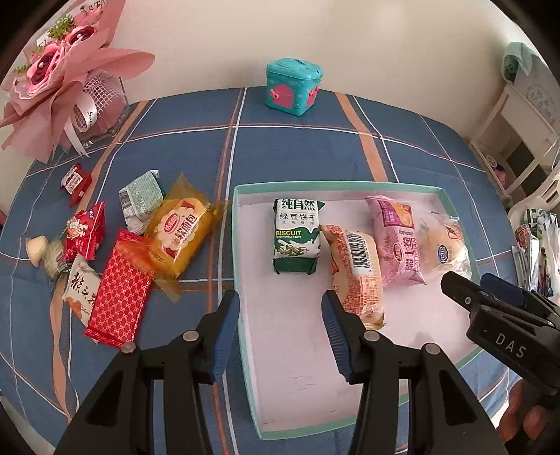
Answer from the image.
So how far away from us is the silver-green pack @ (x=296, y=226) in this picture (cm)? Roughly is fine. ~19 centimetres.
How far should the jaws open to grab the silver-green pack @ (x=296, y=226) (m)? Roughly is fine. ~0.04 metres.
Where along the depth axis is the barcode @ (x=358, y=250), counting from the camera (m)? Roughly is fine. ~0.17 metres.
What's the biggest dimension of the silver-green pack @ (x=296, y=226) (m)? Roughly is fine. ~0.07 metres.
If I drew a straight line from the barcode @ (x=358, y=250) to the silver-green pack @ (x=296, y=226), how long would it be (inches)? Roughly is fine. ~2 inches.
